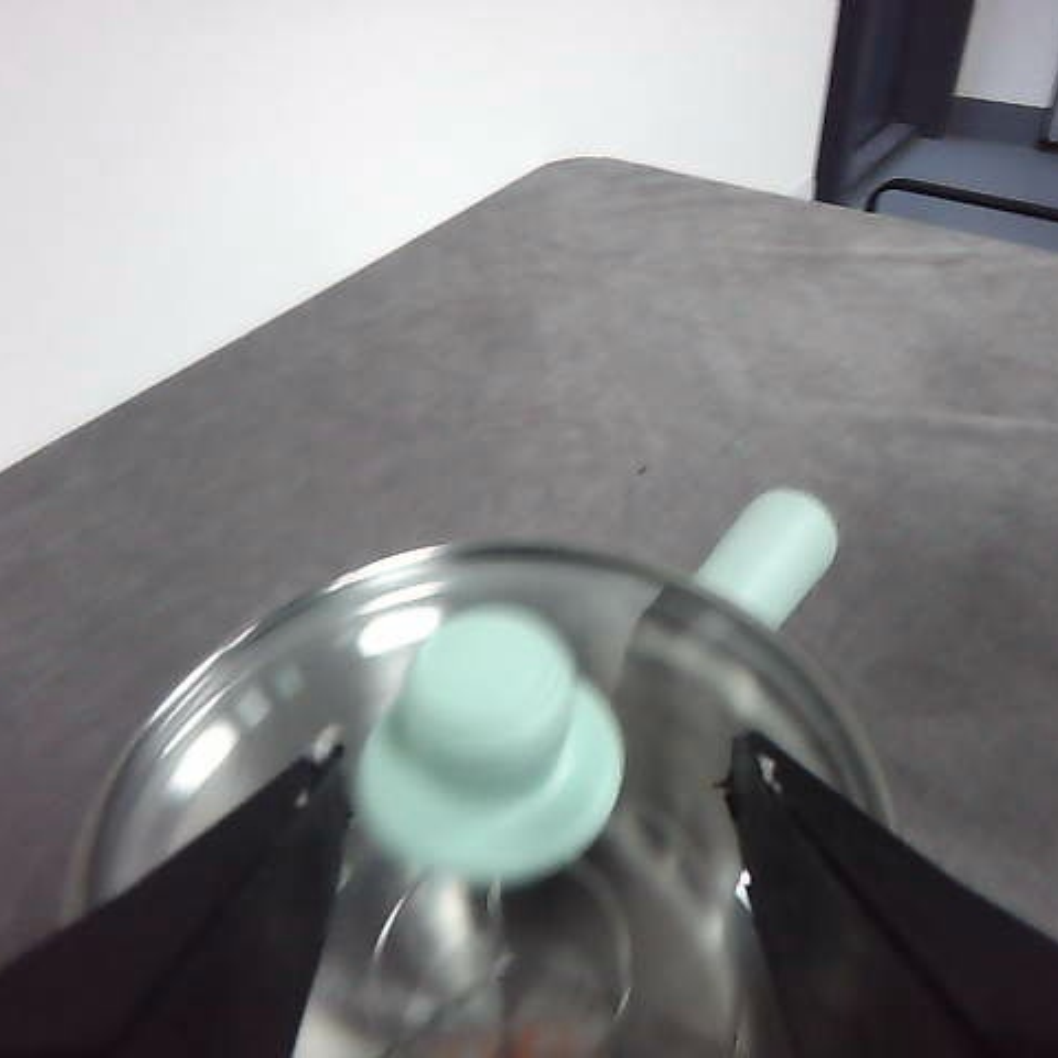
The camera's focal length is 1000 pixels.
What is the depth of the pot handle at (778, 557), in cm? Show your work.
Physical size ~ 3.0 cm
Edge pixels: (734, 522), (813, 585)
Apparent size = sqrt((813 - 734)**2 + (585 - 522)**2) = 101 px
Distance from the camera = focal length * physical size / apparent size = 1000 * 3.0 / 101 = 29.7 cm
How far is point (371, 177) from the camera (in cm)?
69.2
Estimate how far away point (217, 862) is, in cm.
9.2
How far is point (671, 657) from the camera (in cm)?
26.0
